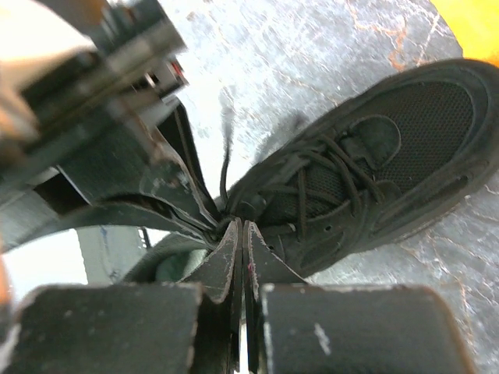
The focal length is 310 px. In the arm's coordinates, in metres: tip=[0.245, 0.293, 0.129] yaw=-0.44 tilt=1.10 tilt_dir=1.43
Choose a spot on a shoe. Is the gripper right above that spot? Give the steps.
Shoe: at (387, 161)
Spot straight below the gripper: (244, 230)
Offset right in the picture ≈ 0.063 m
Offset up in the picture ≈ 0.035 m
Picture right, in the arm's axes = (cos(yaw), sin(yaw)) = (cos(-0.44), sin(-0.44)) = (0.905, -0.426)
Picture up, in the arm's axes = (-sin(yaw), cos(yaw)) = (0.426, 0.905)
Move = offset right × picture right + offset up × picture up = 0.063 × (0.905, -0.426) + 0.035 × (0.426, 0.905) = (0.072, 0.005) m
Target = tip + move = (0.245, 0.293) + (0.072, 0.005) = (0.317, 0.298) m
Length of the move = √(0.072² + 0.005²) = 0.072 m
Lined up (within 0.02 m)? 0.072 ≥ 0.02, so no
